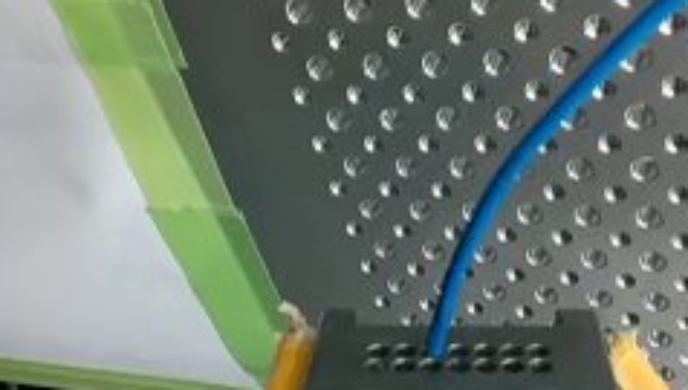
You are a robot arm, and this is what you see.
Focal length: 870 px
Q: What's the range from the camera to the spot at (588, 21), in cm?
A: Approximately 24.2 cm
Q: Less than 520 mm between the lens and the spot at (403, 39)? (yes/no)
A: Yes
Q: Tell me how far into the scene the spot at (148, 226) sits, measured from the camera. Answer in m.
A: Approximately 0.382 m
